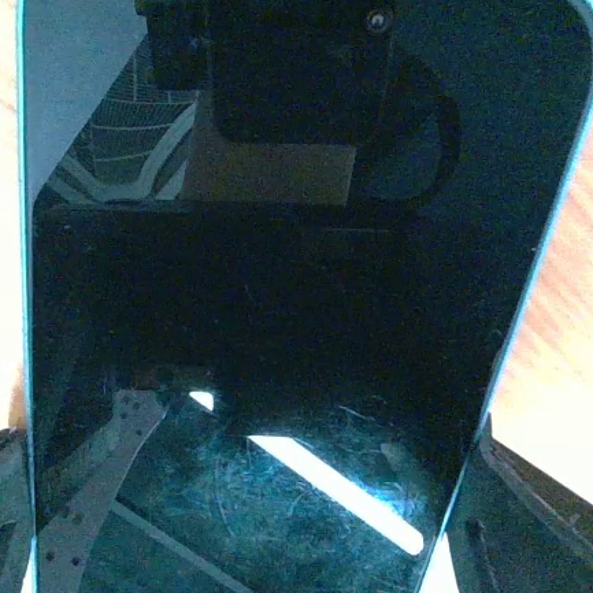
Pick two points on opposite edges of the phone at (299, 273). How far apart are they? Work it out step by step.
Physical size ≈ 7.7 cm
Opposite edges: (26, 273), (534, 273)
Size in the image = 534 - 26 = 508 px
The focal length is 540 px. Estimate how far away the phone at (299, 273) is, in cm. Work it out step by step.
Depth = focal length × physical size / size in the image = 540 × 7.7 / 508 = 8.2 cm
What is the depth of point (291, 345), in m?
0.085
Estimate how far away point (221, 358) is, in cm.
8.6
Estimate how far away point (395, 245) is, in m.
0.078
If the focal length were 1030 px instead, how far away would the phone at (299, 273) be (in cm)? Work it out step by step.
Depth = focal length × physical size / size in the image = 1030 × 7.7 / 508 = 15.6 cm
